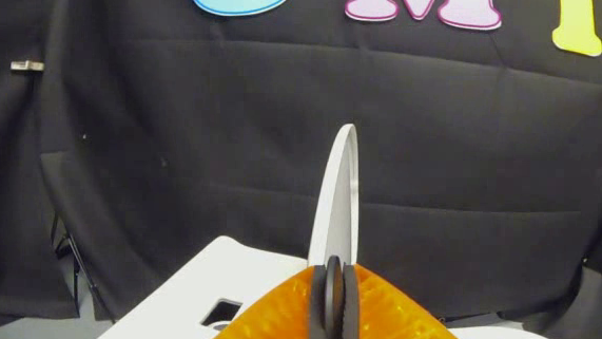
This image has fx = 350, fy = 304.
Let me know the depth of the black cloth wall located at (454,161). (Unit: inches)
Around 27.7 inches.
Between the surface at (265,14) and the surface at (400,312), which is nearer the lens?
The surface at (400,312).
From the camera, how far is the surface at (294,134) in inches?
Around 29.6 inches.
Depth to the surface at (601,123), please. (Unit: inches)
Around 24.5 inches.
need distance the black cloth wall located at (454,161) to the surface at (601,123)
(Unit: inches)
Around 17.2 inches.
Tell me how far into the scene the surface at (396,48) sits, measured from the camera. (Unit: inches)
Around 26.3 inches.
